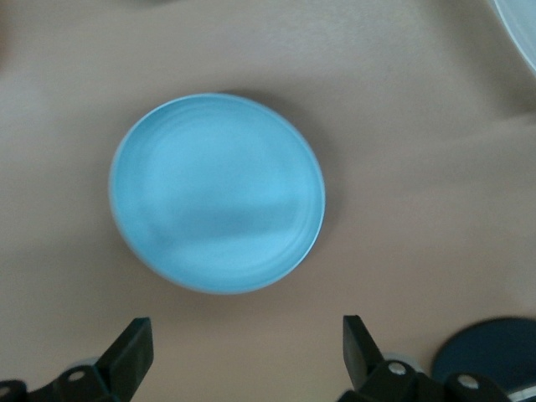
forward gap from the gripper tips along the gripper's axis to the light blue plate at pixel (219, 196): 17 centimetres
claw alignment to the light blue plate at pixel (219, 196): 4 centimetres left, 5 centimetres up
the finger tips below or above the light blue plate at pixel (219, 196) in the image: below
